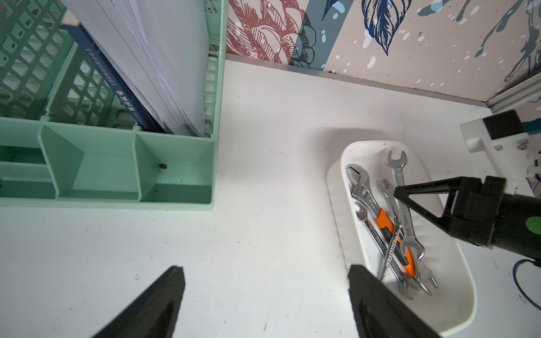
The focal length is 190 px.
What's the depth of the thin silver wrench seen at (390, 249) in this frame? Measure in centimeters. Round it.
31 cm

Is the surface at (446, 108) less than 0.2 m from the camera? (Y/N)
N

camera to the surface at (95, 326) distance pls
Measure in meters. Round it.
0.21 m

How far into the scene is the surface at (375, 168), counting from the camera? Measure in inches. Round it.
14 in

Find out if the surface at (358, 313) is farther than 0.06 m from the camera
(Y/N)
Y

